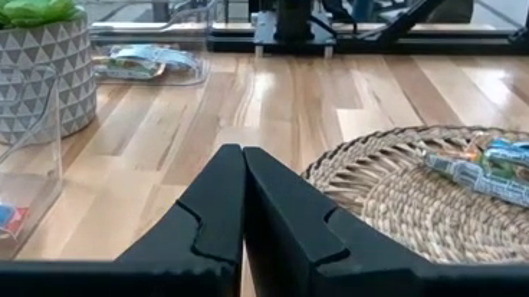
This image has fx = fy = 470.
1. Measured only along the gripper's pointing direction, how far away from the fingertips is the small potted plant at (22,15) in centimetres? A rough figure will do. Digits only.
35
2. how much to nudge the hand left or right for the small potted plant at (22,15)
Use centimetres. A rough figure will do. Digits only. Use signs: + is right.
-19
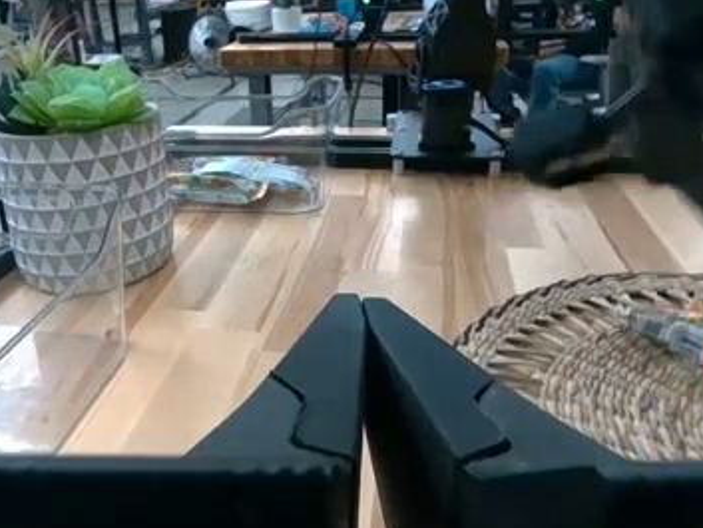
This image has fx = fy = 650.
3. Measured only along the gripper's pointing direction, how far away from the fingertips is the potted plant at (78,132) in centimetres? A rough figure will do. Digits only.
37
4. how much to nudge the hand left or right for the potted plant at (78,132)
Use centimetres. A rough figure will do. Digits only. Count right as positive.
-18
